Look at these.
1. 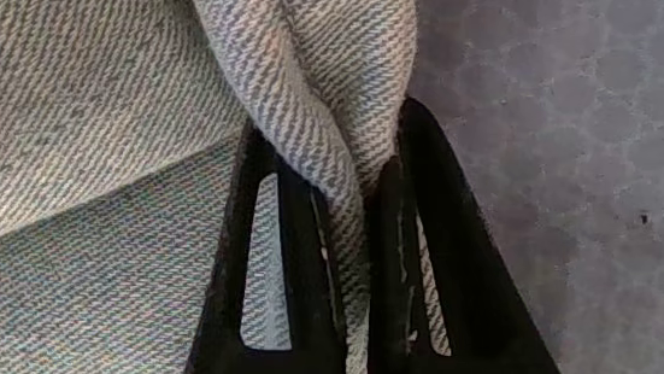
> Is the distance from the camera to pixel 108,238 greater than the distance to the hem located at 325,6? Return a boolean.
True
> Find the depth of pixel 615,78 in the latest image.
12.9 centimetres.
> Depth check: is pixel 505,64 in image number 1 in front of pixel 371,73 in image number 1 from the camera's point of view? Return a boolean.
False
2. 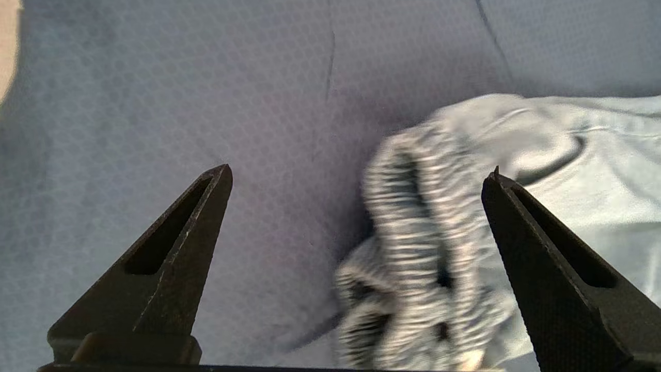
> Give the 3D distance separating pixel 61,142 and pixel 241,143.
10.2 centimetres.
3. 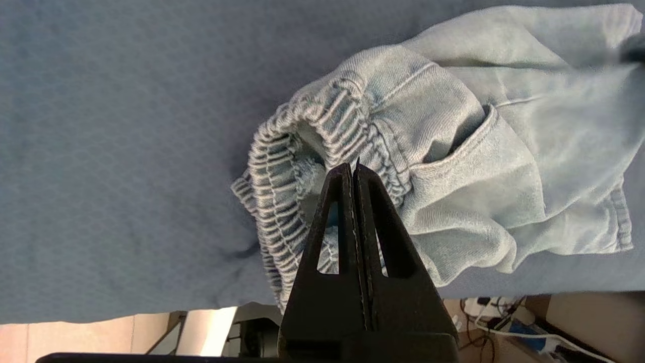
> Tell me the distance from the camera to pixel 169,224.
23.2 centimetres.
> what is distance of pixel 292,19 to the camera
23.5 centimetres.
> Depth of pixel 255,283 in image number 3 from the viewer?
27.7 centimetres.
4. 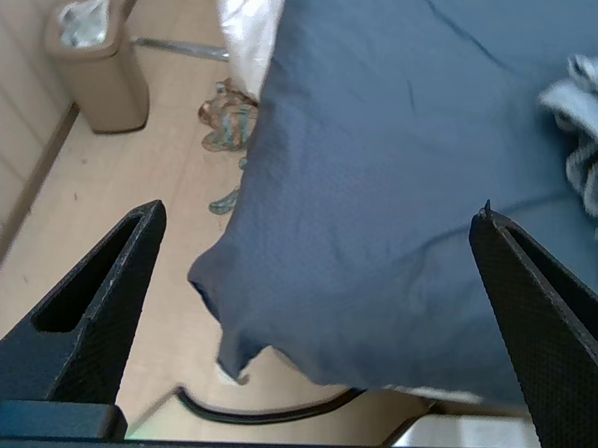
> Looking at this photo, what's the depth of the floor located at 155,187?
131.1 centimetres.
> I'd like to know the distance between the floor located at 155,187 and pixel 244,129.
35.1 centimetres.
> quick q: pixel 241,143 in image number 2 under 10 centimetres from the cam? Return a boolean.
False
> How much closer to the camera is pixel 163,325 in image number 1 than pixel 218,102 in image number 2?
8.4 centimetres.
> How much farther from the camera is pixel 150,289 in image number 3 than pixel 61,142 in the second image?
5.3 centimetres.
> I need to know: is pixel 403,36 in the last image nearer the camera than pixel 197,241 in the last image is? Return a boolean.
True
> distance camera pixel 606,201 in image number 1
13.9 centimetres.
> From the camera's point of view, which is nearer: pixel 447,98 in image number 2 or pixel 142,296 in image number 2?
Pixel 142,296 in image number 2.
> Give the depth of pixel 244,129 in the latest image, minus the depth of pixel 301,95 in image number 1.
123.7 centimetres.
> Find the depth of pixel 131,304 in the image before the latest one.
24.9 centimetres.
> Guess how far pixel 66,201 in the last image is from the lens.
127.1 centimetres.
